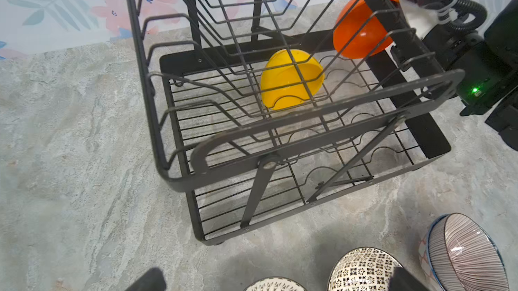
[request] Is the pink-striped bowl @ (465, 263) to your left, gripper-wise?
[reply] Nope
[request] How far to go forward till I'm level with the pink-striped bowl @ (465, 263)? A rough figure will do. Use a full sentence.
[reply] To be level with the pink-striped bowl @ (465, 263), the gripper must still advance 17 centimetres.
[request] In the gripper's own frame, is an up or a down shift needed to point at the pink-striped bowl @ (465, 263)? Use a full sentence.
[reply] To aim directly at the pink-striped bowl @ (465, 263), the end effector must shift, in its own frame, down.
